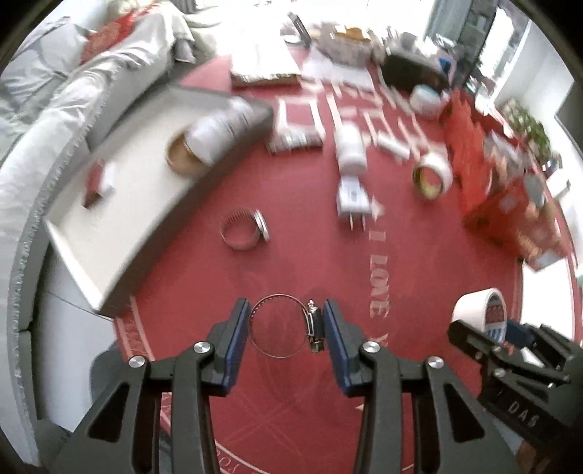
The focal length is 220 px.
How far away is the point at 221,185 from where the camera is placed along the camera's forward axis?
21.8cm

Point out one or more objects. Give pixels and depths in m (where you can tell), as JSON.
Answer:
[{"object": "thin steel hose clamp ring", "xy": [283, 326]}, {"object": "white tray", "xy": [145, 175], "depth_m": 0.218}]

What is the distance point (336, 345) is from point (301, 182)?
178mm

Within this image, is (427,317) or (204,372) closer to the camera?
(204,372)

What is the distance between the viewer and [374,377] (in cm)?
6.1

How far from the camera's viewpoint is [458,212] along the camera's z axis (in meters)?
0.231

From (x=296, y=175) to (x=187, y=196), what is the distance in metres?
0.113

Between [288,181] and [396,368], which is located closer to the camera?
[396,368]

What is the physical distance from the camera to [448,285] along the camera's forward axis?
19.2 cm

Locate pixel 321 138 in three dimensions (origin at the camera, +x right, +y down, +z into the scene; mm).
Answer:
(42, -132, 242)

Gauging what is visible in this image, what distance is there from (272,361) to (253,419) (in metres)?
0.054

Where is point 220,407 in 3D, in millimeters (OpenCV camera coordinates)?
(-53, 128, 142)

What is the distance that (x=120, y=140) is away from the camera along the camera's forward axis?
234mm

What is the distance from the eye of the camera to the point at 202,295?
0.576ft

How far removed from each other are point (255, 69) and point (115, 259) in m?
0.365

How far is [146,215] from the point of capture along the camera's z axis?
0.651 feet

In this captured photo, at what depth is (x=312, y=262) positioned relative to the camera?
192 mm

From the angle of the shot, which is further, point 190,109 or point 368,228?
point 190,109
